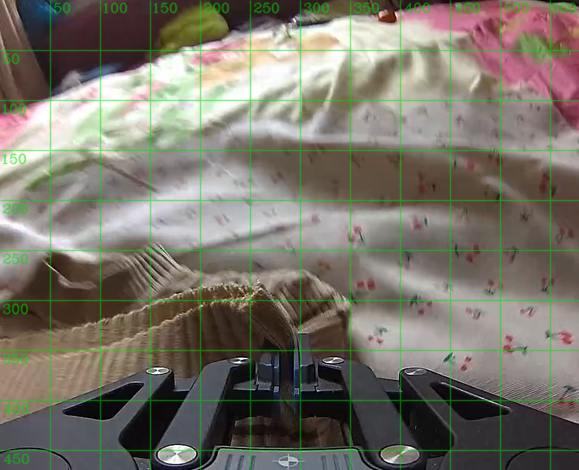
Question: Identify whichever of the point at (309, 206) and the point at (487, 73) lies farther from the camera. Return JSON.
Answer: {"estimate": "point at (487, 73)"}

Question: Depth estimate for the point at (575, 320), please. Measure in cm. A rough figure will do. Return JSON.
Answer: {"estimate_cm": 18}

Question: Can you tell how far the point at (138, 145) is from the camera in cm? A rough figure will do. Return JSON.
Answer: {"estimate_cm": 46}

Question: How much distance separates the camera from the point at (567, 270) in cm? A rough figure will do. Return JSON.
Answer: {"estimate_cm": 21}

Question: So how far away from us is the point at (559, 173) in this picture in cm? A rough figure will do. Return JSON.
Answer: {"estimate_cm": 23}

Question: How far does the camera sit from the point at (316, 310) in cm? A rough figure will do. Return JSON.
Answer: {"estimate_cm": 22}

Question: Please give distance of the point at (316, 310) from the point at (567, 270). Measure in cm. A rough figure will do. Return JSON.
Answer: {"estimate_cm": 17}

